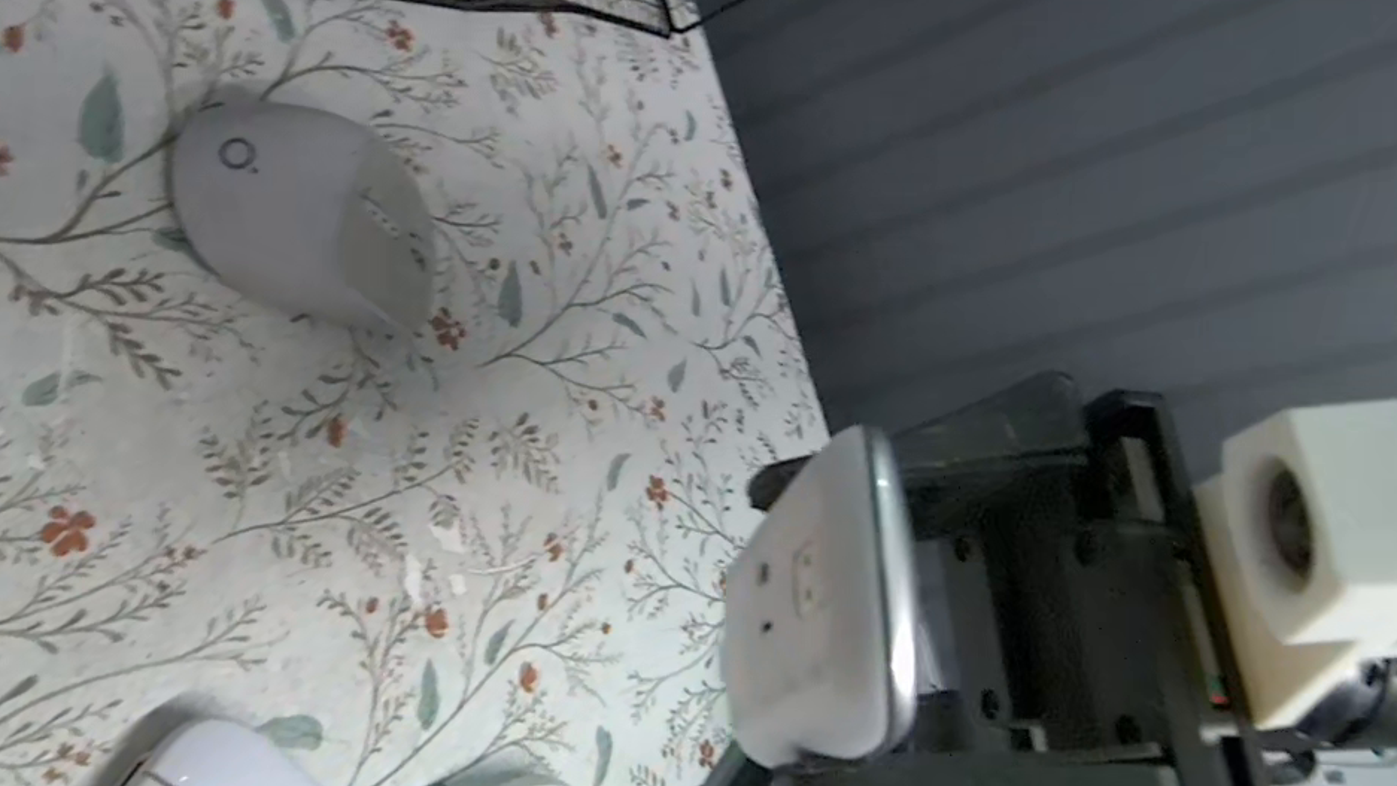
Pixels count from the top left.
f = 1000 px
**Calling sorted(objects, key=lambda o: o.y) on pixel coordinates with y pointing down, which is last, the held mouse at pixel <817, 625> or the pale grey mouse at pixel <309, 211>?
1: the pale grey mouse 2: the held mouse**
2

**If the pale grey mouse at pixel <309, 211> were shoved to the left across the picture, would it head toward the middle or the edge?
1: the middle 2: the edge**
2

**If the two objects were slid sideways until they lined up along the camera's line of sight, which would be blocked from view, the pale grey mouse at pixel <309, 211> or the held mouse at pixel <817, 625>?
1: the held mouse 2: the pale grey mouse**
2

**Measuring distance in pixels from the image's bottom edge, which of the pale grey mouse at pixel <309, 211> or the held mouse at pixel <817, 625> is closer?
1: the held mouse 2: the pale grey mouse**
1

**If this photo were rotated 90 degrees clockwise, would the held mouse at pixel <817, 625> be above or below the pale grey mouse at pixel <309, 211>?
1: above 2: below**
2

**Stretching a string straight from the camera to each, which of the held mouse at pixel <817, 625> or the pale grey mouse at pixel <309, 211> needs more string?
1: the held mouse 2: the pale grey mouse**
2

